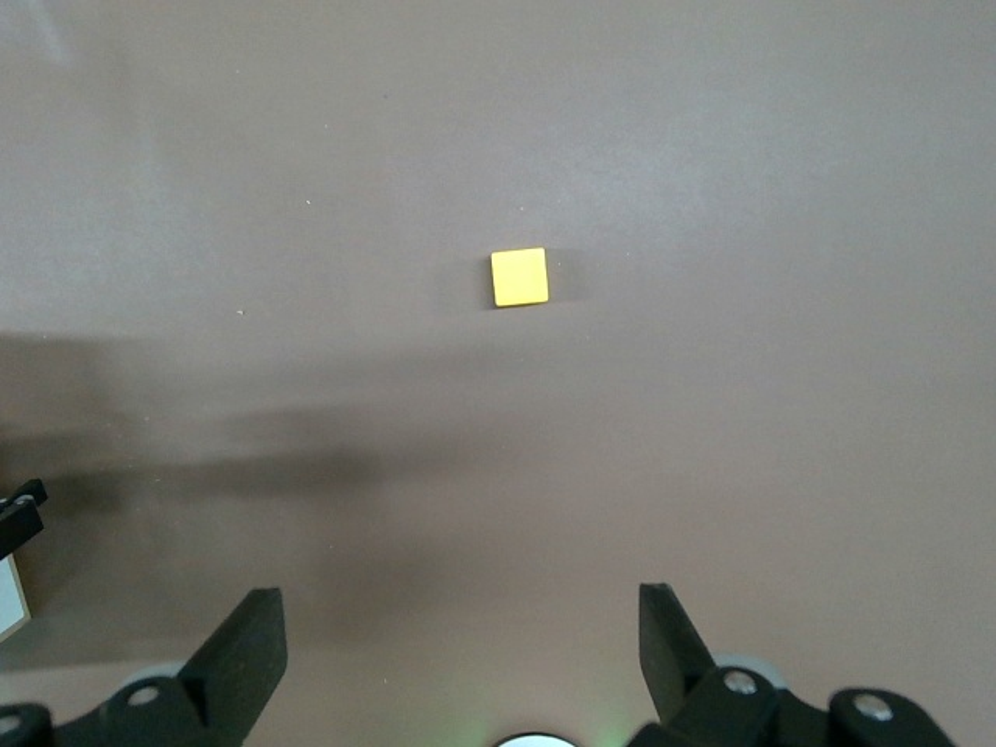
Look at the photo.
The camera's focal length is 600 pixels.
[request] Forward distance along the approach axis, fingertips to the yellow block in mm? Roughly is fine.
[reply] About 421 millimeters along the axis.
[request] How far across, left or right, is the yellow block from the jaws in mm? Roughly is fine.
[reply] 29 millimeters right.
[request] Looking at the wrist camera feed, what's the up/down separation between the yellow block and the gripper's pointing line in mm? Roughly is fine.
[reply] Approximately 110 millimeters up.
